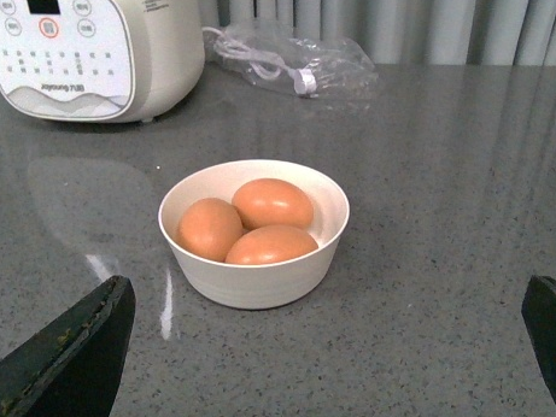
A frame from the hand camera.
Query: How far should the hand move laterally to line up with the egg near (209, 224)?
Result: 5.3cm to the left
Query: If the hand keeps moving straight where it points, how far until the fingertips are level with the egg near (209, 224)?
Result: around 16.8cm
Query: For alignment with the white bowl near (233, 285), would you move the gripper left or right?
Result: left
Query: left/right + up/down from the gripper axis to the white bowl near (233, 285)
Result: 3.5cm to the left / 11.3cm down
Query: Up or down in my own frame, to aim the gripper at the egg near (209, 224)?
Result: down
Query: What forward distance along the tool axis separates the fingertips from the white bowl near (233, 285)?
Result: around 12.6cm
